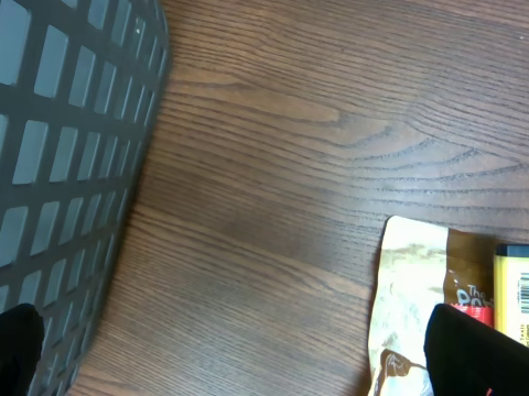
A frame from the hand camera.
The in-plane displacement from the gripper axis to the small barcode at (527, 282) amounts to 18.6 cm right and 7.1 cm down.
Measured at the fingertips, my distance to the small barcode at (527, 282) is 22.6 cm.
